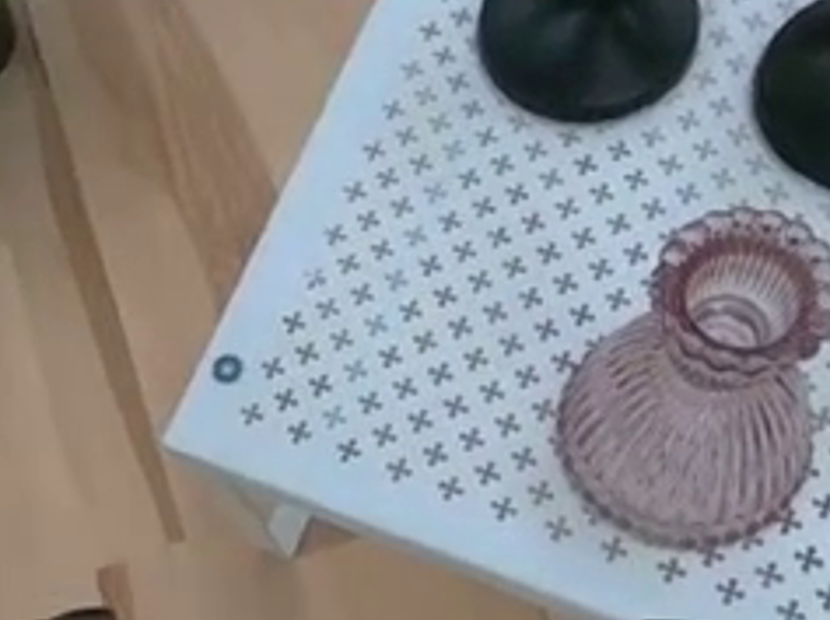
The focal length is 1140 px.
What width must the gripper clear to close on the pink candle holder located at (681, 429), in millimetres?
Probably around 56 mm.
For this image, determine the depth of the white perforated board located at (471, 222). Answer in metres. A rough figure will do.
0.35 m or so.
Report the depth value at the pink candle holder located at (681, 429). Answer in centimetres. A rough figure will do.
Looks like 28 cm.
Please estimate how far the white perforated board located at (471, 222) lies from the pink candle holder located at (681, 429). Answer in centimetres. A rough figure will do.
roughly 11 cm
